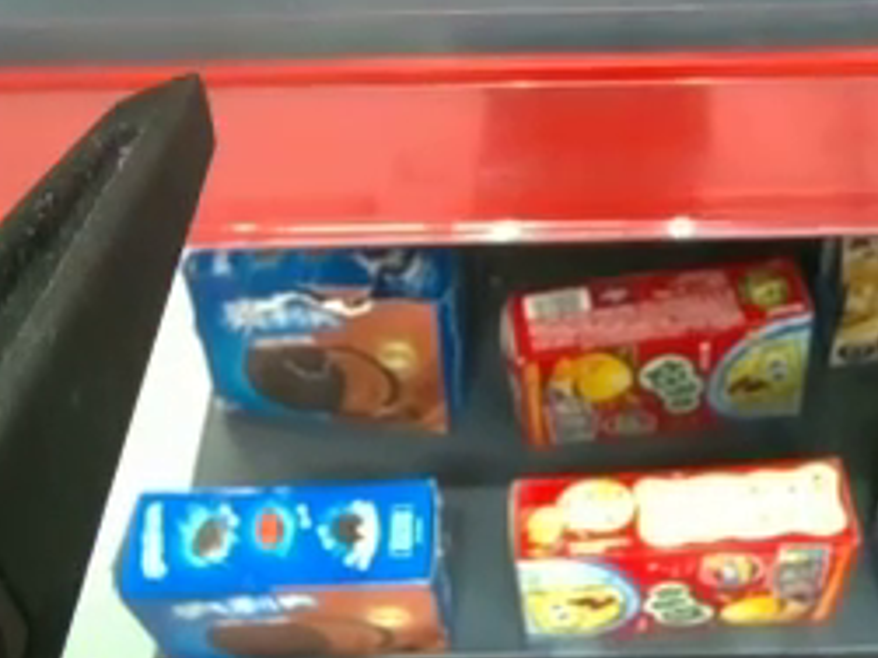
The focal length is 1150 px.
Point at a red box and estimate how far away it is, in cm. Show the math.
Pixel: (715, 544)
Edge pixels: (517, 560), (860, 538)
Apparent span = √((860 - 517)² + (560 - 538)²) = 344 px
True span ≈ 14.6 cm
Depth = focal length × true span / apparent span = 1150 × 14.6 / 344 = 48.8 cm
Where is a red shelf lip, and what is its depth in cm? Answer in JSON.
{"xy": [418, 148], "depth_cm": 24.0}
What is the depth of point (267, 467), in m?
0.601
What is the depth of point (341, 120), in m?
0.238
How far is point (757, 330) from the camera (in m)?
0.549
